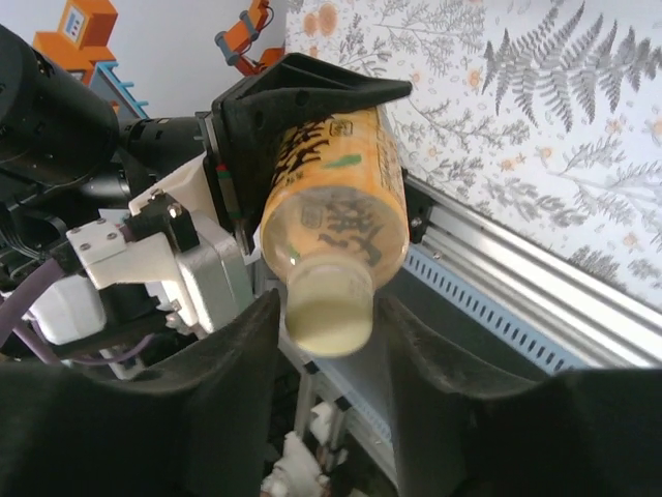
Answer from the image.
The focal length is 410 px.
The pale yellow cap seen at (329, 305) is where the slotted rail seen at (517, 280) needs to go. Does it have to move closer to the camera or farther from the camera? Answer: Closer.
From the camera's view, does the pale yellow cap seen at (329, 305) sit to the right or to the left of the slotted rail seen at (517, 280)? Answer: Left.
